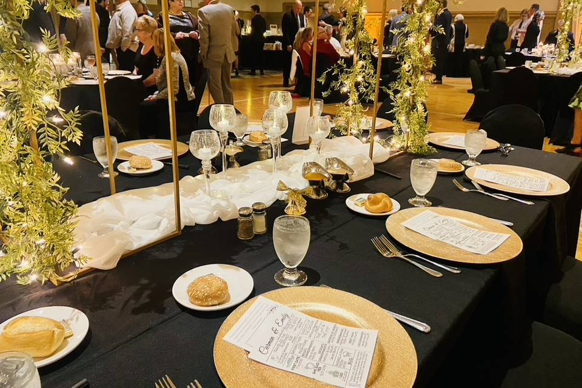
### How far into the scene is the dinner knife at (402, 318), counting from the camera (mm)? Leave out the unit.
1080

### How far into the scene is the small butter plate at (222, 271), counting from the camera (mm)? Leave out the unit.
1191

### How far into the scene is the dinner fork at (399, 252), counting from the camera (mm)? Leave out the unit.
1308

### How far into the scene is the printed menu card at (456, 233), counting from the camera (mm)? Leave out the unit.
1387

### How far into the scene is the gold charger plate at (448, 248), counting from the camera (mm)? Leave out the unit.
1316

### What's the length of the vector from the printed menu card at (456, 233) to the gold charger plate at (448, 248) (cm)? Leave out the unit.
8.4

